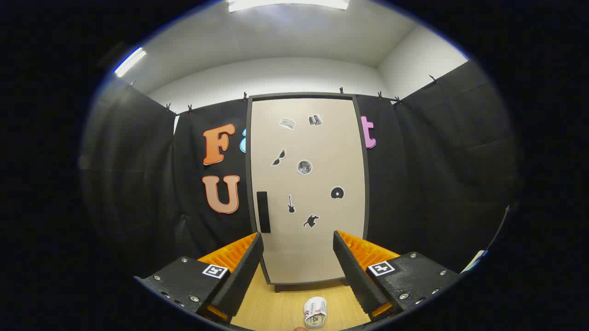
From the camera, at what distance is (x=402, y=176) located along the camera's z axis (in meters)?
0.93

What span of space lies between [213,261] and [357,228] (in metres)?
0.45

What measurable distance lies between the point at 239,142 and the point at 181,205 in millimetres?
748

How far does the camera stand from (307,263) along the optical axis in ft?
1.37

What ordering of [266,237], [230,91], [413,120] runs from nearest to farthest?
[266,237], [413,120], [230,91]

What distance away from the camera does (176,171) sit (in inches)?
36.50

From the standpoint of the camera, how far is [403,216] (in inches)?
34.61

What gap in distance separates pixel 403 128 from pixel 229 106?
139.0 centimetres

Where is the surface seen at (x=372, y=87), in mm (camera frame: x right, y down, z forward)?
(781, -1026, 1224)

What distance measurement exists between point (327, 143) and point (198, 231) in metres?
1.19

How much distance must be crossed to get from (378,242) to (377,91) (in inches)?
65.97

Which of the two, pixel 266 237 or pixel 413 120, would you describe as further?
pixel 413 120

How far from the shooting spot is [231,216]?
96.4 cm

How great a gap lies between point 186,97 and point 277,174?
5.240 feet

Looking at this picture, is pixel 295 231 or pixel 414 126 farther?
pixel 414 126

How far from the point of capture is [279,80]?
115.8 cm

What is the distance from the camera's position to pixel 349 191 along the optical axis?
1.426ft

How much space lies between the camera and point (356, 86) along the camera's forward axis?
1209 mm

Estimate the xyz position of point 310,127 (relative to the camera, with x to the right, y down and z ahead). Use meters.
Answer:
(0.037, -0.153, 0.435)

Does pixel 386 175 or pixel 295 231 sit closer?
pixel 295 231

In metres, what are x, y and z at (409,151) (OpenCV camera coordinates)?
(0.806, -0.168, 0.876)

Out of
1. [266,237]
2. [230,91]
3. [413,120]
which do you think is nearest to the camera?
[266,237]

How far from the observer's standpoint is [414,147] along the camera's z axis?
0.82m
